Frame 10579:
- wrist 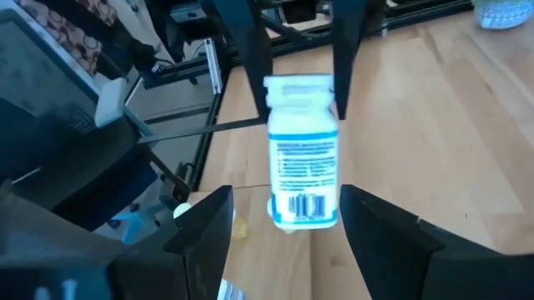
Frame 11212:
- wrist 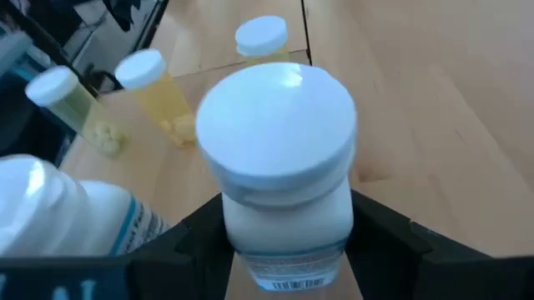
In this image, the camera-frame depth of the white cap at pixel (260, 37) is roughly 5in.
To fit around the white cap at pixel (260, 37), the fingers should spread 1in.
